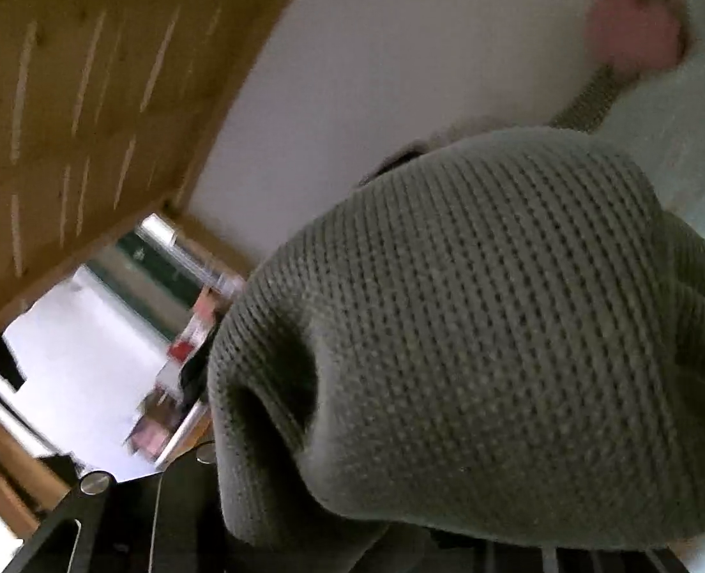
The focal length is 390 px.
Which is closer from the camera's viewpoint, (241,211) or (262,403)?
(262,403)

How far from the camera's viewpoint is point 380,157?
1.130 m

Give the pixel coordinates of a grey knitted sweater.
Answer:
(483, 334)

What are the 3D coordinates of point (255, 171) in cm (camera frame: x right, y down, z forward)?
(-33.9, -40.3, 131.7)

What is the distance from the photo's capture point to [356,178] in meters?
1.196

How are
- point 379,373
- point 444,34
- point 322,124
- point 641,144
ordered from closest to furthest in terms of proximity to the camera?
point 379,373 < point 641,144 < point 444,34 < point 322,124

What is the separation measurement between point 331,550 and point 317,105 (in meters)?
1.219

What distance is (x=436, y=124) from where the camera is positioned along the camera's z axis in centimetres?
101.6

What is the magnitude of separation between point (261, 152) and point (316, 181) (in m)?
0.226

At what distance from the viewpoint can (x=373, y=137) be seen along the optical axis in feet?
3.632

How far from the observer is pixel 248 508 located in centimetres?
6.3

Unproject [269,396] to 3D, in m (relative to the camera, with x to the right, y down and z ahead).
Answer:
(-0.014, 0.018, 0.063)

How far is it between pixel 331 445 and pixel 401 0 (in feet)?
3.746

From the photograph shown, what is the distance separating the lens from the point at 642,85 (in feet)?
1.553

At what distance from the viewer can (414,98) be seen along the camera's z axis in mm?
1001

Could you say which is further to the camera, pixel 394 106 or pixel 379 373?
pixel 394 106

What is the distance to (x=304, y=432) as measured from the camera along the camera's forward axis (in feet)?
0.199
